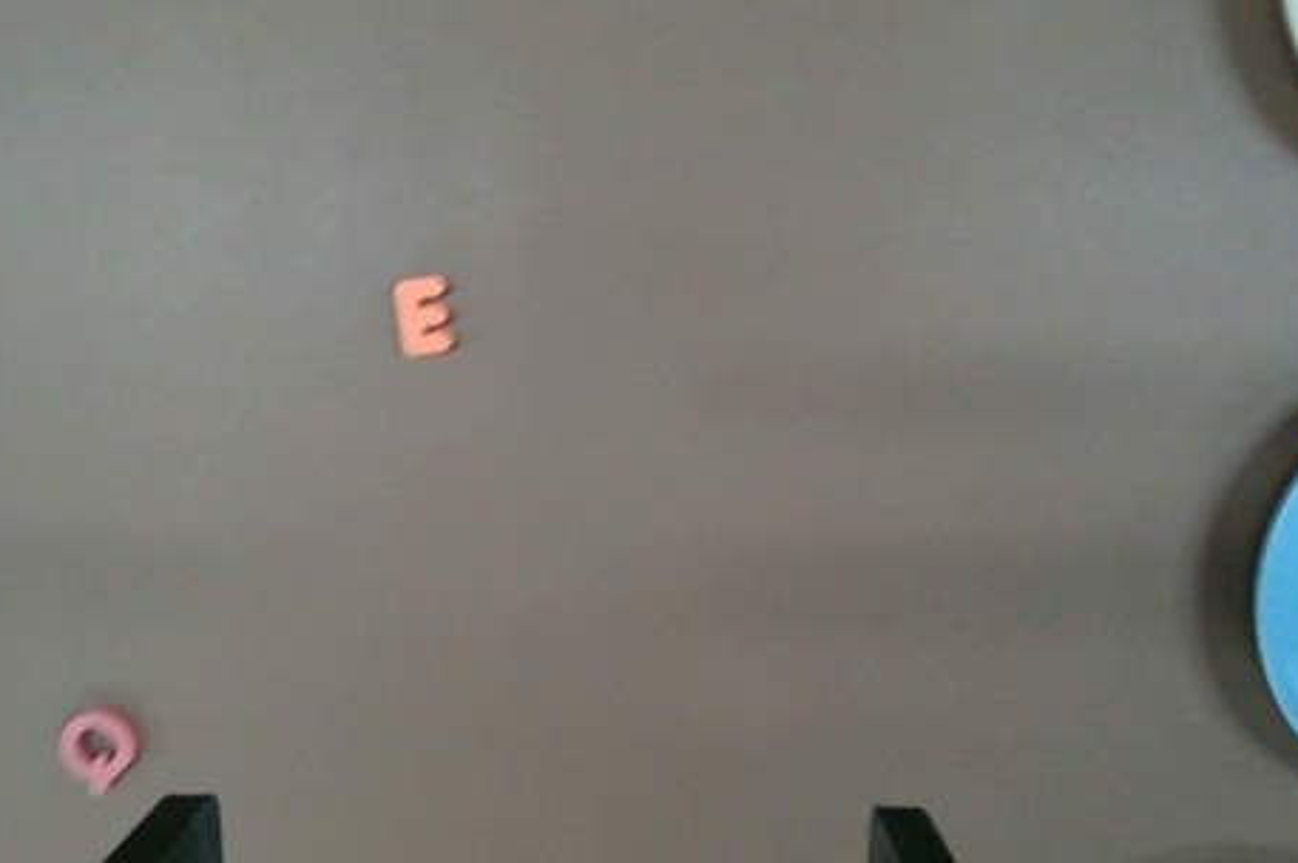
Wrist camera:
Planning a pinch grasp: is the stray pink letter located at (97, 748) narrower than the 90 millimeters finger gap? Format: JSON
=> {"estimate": true}
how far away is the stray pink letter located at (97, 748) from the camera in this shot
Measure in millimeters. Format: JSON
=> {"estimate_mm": 498}
